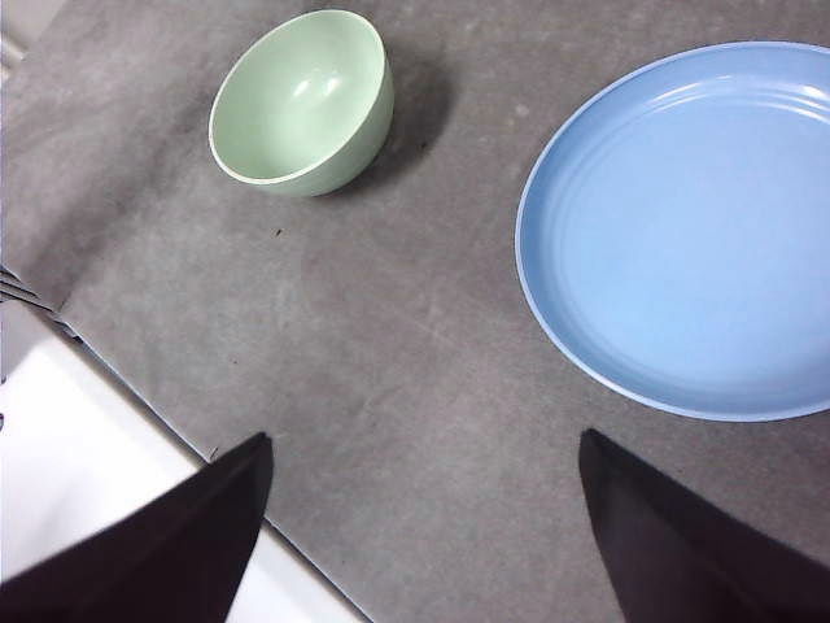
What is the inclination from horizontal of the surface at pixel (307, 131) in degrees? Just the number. 12
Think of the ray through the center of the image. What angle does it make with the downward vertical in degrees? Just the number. 31
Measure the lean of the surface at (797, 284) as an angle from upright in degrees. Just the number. 88
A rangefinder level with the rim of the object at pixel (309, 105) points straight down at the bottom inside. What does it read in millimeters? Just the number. 55
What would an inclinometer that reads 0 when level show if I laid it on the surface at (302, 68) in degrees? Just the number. 60
